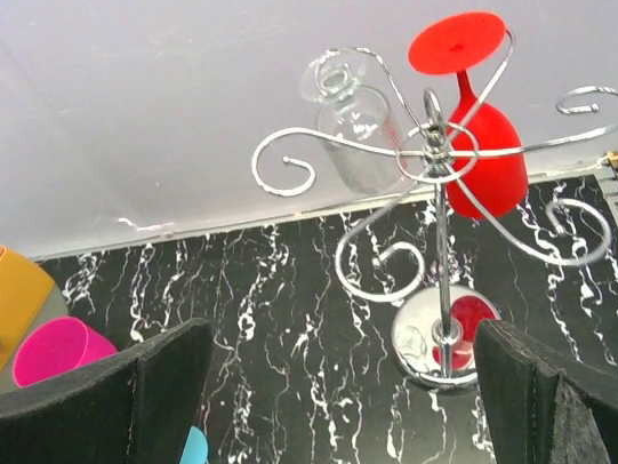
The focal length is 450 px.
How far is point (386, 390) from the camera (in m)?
0.556
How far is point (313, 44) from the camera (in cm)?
53.0
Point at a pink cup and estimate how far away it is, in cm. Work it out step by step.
Location: (64, 345)
Edge pixels: (14, 362), (96, 332)
Size in pixels = √((96 - 14)² + (362 - 332)²) = 87 px
Real size ≈ 8.8 cm
Depth = focal length × real size / size in pixels = 450 × 8.8 / 87 = 45.5 cm
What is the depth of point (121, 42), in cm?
51.2
